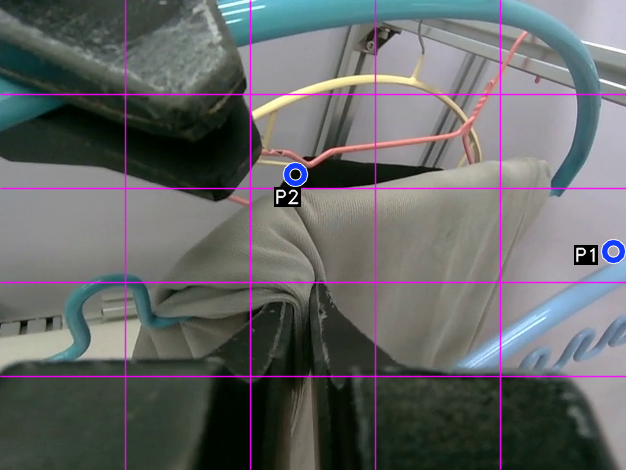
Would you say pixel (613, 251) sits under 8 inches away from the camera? No
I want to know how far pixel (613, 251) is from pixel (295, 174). ~17.9 inches
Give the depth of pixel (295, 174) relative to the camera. ~16.6 inches
